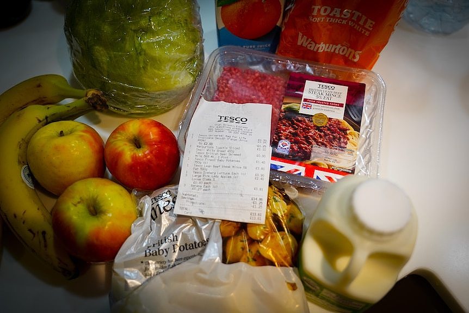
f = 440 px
Ignore everything else; how wide is the tesco receipt? Measure in mm.
Answer: The tesco receipt: about 78 mm.
How do the packaged minced beef and the red and yellow apple @ (93, 219) compare, which is closer to the camera?
Answer: The red and yellow apple.
The white milk bottle cap and the meat package label: which is further from the camera?
Answer: The more distant is the meat package label.
Planning a pinch grasp on the red and yellow apple @ (93, 219): how wide is it? Measure in mm.
Answer: 71 mm
How wide must the gripper open to fit around the white milk bottle cap? Measure in mm.
Answer: 41 mm or so.
Is the meat package label more than 48 mm in width?
Answer: yes
How far is the tesco receipt from me, looking through this camera? Measure in mm.
Answer: Estimated at 397 mm.
